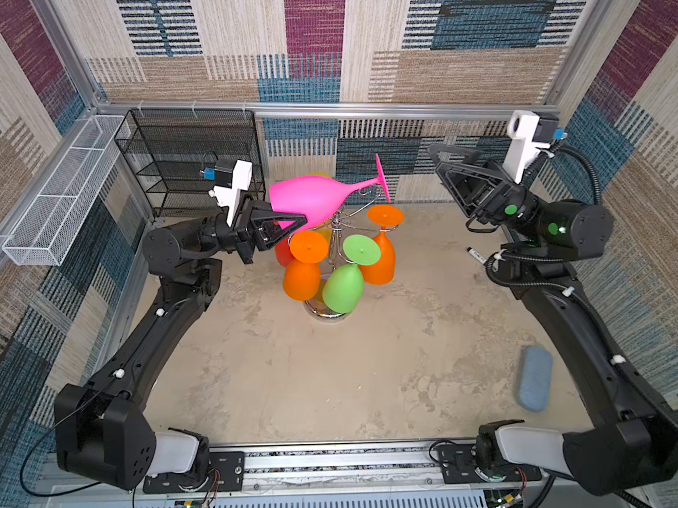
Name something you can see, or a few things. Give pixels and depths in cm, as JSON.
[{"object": "aluminium mounting rail", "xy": [324, 477], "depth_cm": 74.8}, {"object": "white wire mesh basket", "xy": [43, 236], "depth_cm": 71.3}, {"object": "blue grey sponge", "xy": [531, 392], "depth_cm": 83.3}]
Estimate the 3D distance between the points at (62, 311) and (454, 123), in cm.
112.6
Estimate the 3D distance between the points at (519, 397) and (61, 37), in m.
1.31
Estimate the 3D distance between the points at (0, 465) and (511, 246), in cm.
95.2
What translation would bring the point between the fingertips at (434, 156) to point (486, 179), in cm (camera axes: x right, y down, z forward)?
5.0, 4.0, -4.4
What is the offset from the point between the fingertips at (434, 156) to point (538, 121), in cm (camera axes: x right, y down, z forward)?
10.8, -2.9, -5.5
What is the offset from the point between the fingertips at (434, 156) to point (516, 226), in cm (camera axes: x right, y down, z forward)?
12.2, 9.6, 1.8
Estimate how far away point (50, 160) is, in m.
0.79
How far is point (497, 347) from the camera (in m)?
0.92
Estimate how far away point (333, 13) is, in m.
0.81
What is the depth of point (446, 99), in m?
0.98
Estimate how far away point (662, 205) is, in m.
0.68
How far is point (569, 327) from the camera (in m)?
0.47
